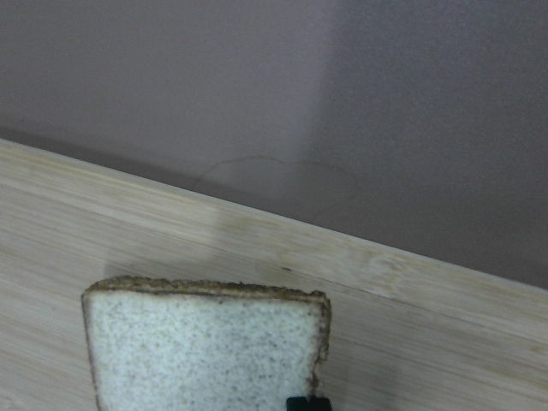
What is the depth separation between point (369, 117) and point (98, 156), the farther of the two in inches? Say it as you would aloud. One inch.
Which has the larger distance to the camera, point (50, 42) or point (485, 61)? Point (50, 42).
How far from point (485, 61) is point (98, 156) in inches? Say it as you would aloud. Seven inches.
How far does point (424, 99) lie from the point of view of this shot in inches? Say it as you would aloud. Seven inches.
